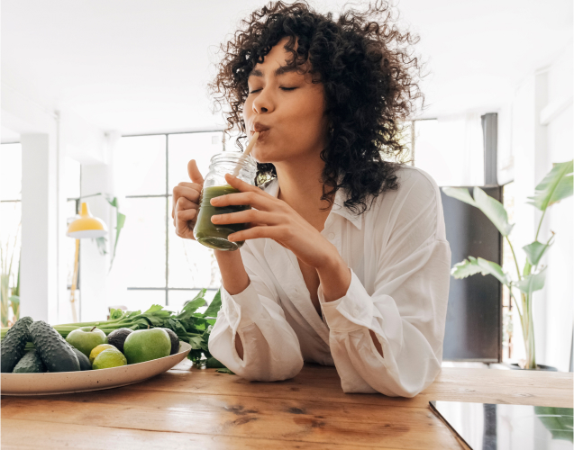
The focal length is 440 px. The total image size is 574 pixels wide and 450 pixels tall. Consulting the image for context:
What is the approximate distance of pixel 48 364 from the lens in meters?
0.86

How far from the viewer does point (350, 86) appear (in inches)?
49.2

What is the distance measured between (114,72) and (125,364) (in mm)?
4996

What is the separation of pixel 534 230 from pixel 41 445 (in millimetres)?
5456

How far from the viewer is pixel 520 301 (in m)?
5.49

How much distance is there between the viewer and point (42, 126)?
19.0 ft

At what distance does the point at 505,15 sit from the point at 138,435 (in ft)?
14.8

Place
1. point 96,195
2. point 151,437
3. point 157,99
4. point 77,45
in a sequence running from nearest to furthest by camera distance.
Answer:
point 151,437 → point 77,45 → point 157,99 → point 96,195

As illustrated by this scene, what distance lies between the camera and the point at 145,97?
6.00 m

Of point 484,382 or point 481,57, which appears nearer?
point 484,382

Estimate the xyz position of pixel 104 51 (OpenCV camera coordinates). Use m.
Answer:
(-1.90, -1.81, 4.65)

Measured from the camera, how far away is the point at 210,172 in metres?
0.84

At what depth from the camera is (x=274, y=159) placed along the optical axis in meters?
1.12

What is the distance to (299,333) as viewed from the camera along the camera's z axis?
122 centimetres

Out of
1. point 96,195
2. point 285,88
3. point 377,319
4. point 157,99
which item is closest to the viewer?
point 377,319

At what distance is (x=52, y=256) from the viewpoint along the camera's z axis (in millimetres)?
5906

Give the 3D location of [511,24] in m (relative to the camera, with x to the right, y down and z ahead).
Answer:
(2.07, -1.85, 4.11)

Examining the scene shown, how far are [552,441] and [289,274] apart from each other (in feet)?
2.23

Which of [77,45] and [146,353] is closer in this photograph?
[146,353]

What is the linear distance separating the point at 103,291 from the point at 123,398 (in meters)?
7.12

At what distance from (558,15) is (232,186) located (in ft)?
14.4

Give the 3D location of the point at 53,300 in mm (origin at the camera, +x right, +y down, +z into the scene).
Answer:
(-3103, 1000, 5914)

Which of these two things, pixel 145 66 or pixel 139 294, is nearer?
pixel 145 66
